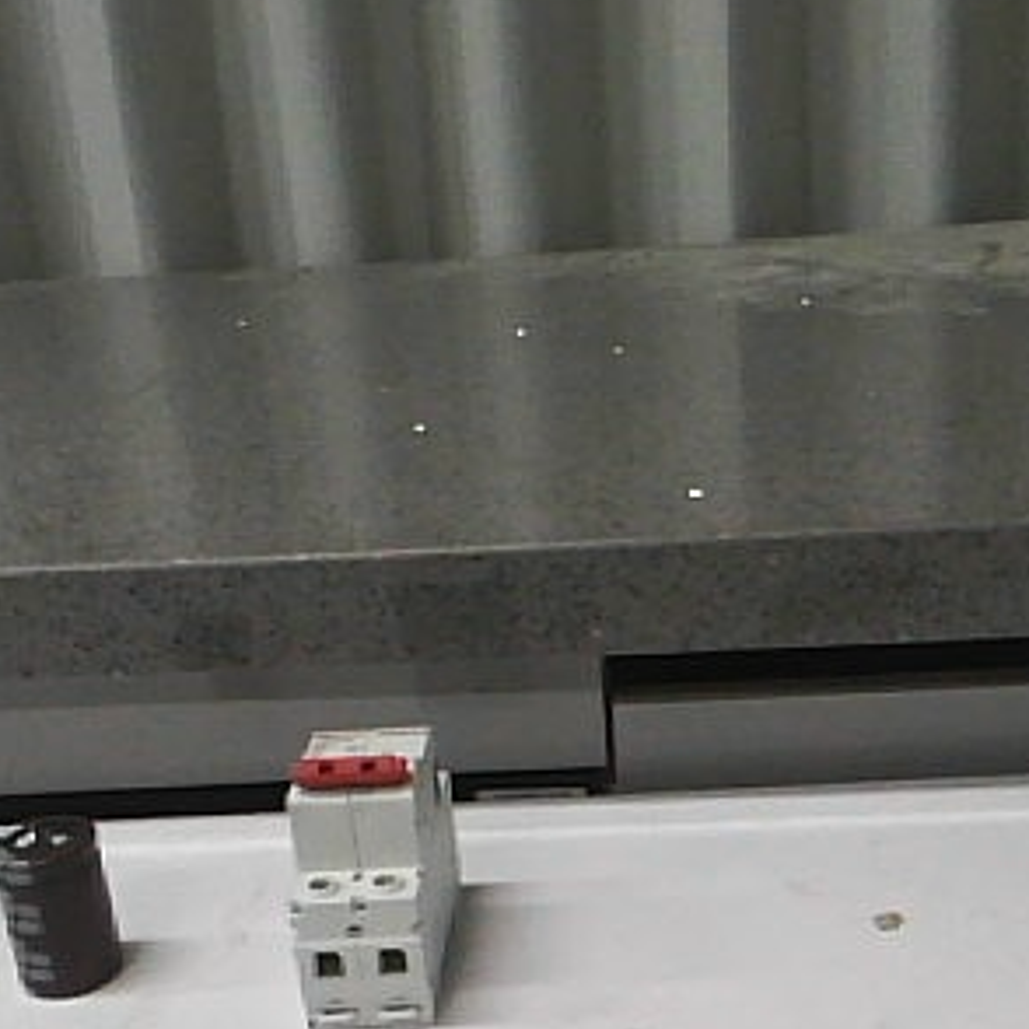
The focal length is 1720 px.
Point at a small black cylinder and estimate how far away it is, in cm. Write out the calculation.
Location: (50, 876)
Opposite edges: (36, 820), (75, 994)
Span in the image = √((75 - 36)² + (994 - 820)²) = 178 px
True span ≈ 5.2 cm
Distance = focal length · true span / span in the image = 1720 · 5.2 / 178 = 50.2 cm
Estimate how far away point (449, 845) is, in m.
0.517
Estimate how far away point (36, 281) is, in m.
1.124
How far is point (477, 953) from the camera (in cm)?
51.2
